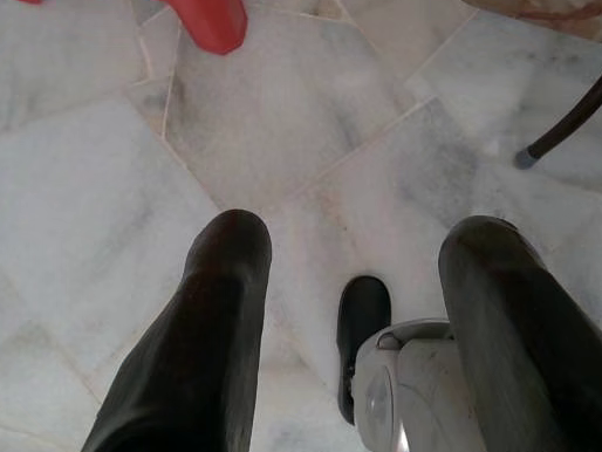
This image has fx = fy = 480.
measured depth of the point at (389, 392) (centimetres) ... 29.0
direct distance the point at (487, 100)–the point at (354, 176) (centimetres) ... 22.0
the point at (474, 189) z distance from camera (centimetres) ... 65.9
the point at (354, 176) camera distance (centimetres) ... 66.6
